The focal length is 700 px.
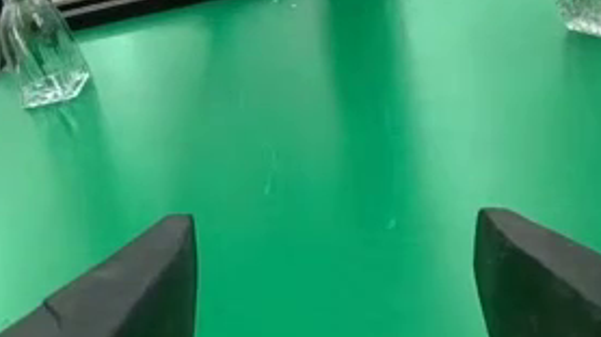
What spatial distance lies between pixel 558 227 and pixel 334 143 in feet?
0.489

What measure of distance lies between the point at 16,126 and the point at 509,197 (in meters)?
0.403

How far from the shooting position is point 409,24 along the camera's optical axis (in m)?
0.559

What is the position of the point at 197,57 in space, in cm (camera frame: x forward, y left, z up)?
(60.5, 9.1, 9.8)

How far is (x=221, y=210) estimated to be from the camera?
39.5cm

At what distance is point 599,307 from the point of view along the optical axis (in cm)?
7.5

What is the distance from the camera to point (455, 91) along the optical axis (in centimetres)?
45.1

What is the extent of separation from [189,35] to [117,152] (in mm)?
212

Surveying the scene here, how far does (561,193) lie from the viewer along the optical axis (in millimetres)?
344

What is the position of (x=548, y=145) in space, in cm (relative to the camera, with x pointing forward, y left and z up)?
(37.9, -13.1, 1.3)

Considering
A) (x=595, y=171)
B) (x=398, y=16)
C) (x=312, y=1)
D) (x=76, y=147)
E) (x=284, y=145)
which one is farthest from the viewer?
(x=312, y=1)

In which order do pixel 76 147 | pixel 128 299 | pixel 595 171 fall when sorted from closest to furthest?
pixel 128 299 → pixel 595 171 → pixel 76 147

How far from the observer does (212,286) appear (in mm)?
341

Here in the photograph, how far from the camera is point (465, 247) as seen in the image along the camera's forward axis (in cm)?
32.5

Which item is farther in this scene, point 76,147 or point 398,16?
point 398,16

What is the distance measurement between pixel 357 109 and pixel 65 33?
292mm

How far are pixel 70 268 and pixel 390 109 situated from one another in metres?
0.218

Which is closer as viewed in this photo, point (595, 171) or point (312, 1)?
point (595, 171)

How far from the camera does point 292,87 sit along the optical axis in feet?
1.676

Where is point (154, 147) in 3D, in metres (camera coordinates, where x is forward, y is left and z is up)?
(0.479, 0.101, 0.015)

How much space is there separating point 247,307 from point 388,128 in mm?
159

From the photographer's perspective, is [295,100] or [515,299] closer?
[515,299]

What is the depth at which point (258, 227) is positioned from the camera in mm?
373
